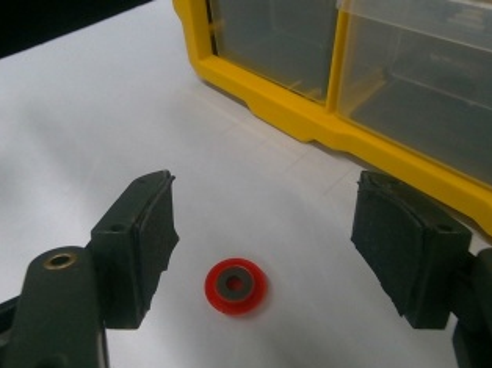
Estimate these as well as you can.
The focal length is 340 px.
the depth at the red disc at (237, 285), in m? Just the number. 0.164
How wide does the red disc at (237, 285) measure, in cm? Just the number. 2.8
